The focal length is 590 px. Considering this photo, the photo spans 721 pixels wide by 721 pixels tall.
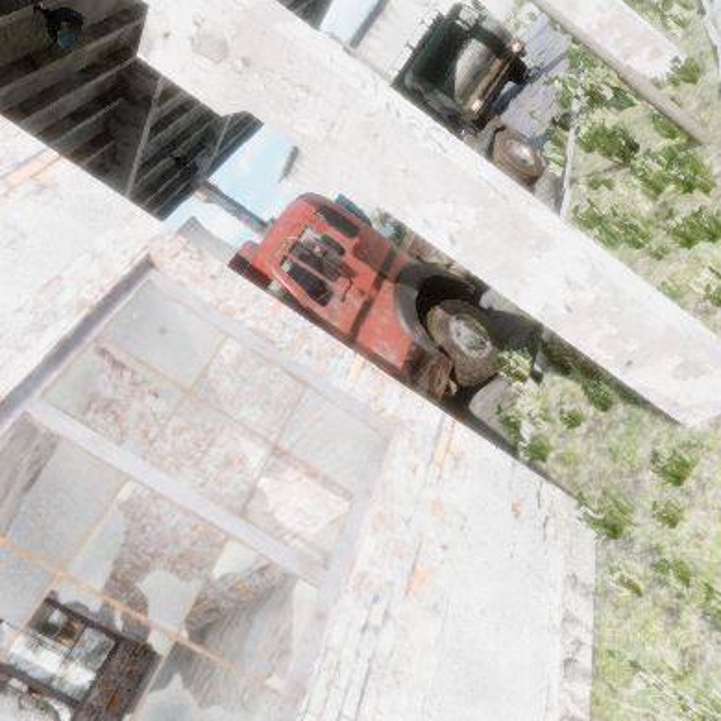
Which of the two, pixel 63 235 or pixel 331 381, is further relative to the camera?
pixel 331 381

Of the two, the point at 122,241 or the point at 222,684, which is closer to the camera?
the point at 122,241

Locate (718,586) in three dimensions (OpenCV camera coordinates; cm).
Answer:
(219, 138, 371)

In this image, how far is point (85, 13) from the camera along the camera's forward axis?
948 centimetres

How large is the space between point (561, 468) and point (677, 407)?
59.9 inches

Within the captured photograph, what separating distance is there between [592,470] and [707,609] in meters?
1.78

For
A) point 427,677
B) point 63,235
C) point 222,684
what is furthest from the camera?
point 222,684

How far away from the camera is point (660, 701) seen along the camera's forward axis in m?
3.53

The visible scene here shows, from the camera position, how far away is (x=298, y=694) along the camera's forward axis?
328 centimetres

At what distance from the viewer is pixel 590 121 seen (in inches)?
430

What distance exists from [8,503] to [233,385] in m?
3.90

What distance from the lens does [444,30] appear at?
1986 centimetres

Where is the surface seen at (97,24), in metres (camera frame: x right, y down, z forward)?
(-4.55, -5.80, 9.93)

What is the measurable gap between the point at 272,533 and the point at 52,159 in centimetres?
429

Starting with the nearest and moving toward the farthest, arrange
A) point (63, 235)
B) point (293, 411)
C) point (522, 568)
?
point (63, 235), point (522, 568), point (293, 411)

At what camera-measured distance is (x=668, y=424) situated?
16.0 feet

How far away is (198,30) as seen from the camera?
365 centimetres

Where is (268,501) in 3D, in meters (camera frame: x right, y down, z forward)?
(-0.93, 1.43, 6.07)

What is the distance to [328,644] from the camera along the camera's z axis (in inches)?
133

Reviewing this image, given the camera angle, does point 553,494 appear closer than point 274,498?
Yes

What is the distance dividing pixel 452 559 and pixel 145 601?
758cm

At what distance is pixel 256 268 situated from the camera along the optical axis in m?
7.19

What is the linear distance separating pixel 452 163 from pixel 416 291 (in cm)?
430
